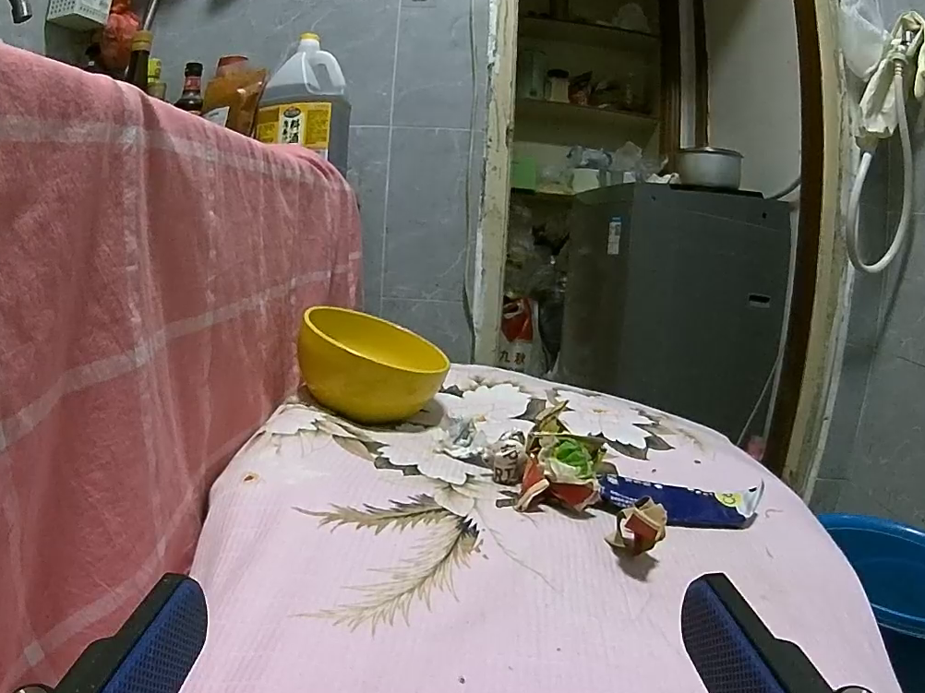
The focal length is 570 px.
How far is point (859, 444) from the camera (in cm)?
97.1
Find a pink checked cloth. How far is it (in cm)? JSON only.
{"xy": [1, 301], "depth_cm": 15.0}
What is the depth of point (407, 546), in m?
0.311
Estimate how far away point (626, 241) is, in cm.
127.4
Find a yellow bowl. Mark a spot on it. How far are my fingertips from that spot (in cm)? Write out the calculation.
Where the fingertips would meet: pixel (436, 564), depth ≈ 13.1 cm
Yellow bowl: pixel (376, 372), depth ≈ 44.5 cm
Forward = object depth − fingertip depth = 44.5 − 13.1 = 31.4 cm
Right of the fingertips ≈ -4.8 cm
Down from the fingertips ≈ -7.0 cm
Distance = √(forward² + right² + down²) = √(31.4² + (-4.8)² + (-7.0)²) = 32.5 cm
